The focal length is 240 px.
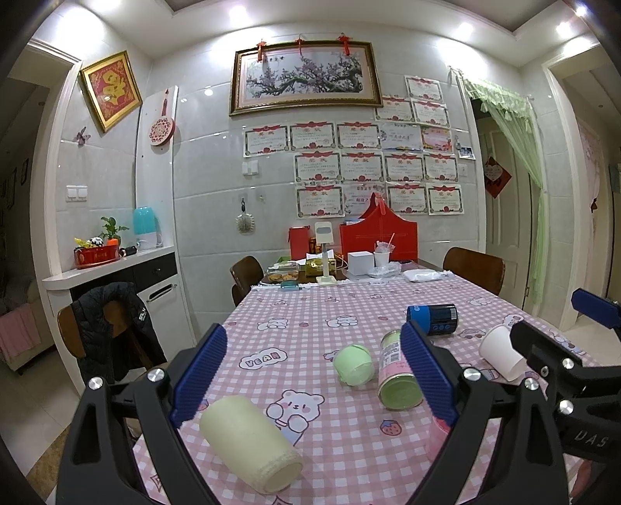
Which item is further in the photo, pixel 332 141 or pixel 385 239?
pixel 332 141

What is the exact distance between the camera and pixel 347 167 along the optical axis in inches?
52.81

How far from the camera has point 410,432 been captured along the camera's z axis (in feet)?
0.751

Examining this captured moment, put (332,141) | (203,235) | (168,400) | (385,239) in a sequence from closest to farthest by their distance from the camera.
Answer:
1. (168,400)
2. (385,239)
3. (332,141)
4. (203,235)

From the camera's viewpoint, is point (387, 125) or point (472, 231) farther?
point (472, 231)

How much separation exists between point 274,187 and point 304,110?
0.531 meters

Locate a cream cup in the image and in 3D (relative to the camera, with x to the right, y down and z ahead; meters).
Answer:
(248,442), at (-0.061, 0.175, 0.175)

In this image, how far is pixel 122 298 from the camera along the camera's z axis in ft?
2.432

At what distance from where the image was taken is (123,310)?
2.461 ft

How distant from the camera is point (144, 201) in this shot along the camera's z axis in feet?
4.382

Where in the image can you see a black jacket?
[92, 327]

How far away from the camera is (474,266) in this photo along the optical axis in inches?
35.47

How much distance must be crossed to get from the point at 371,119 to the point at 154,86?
1.701 metres

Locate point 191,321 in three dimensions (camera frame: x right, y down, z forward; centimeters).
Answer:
(-87.4, 44.0, 153.2)

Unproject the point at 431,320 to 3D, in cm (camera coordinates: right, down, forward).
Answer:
(24.6, 12.5, 44.2)

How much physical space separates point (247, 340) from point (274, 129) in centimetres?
125.9

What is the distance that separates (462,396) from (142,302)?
1.122m

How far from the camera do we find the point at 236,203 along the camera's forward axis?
1385 millimetres

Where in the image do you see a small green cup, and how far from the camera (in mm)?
(354, 365), 331 mm

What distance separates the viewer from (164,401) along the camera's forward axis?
60 millimetres
